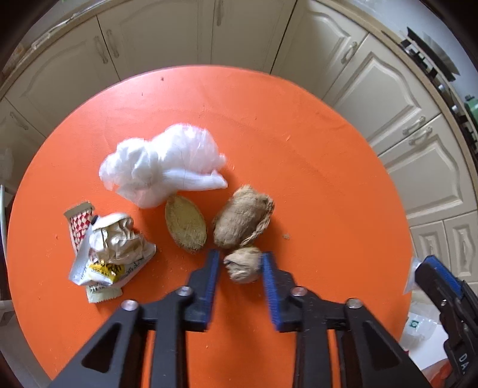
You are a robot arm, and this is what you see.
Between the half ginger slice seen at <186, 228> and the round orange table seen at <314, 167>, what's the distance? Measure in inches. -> 5.5 in
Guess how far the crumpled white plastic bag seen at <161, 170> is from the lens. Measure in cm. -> 12.2 cm
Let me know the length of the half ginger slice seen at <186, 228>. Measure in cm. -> 4.9 cm
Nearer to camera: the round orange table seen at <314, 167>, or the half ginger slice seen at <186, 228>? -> The half ginger slice
